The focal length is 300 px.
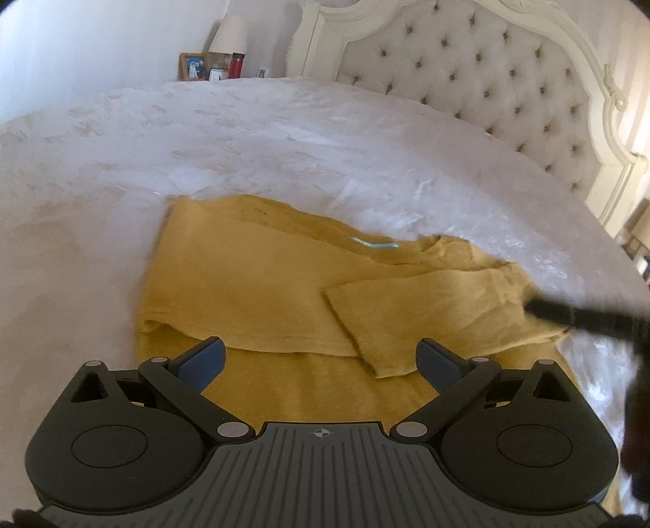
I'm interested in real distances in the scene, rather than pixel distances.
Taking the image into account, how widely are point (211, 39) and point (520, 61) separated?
4.617 feet

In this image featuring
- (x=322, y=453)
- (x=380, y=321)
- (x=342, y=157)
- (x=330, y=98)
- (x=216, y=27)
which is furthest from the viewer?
(x=216, y=27)

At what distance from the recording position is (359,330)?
0.196 meters

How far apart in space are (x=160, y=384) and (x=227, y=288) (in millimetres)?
119

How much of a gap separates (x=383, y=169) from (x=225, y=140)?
0.264 metres

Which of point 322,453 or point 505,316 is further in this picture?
point 505,316

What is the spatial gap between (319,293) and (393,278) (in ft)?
0.249

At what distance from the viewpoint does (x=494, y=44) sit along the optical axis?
0.771 m

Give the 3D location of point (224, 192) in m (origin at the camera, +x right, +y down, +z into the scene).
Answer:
(-0.099, -0.081, 0.282)

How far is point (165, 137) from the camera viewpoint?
0.348 m

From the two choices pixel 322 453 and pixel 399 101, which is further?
pixel 399 101

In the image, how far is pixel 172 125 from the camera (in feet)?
1.275

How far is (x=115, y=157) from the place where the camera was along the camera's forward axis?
276 mm

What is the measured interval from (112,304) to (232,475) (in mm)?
159

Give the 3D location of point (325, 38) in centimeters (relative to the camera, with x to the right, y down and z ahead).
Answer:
(0.5, -101.0, 101.1)

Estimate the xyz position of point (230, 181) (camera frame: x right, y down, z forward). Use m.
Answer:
(-0.100, -0.097, 0.301)

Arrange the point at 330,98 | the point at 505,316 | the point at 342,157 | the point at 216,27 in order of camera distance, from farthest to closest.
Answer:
the point at 216,27 > the point at 330,98 > the point at 342,157 > the point at 505,316

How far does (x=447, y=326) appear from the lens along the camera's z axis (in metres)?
0.222

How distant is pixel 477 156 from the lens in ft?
2.526

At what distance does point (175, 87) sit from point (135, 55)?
70.1 centimetres

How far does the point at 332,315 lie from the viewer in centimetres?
19.9

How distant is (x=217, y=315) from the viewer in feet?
0.564

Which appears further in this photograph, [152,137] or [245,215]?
[152,137]
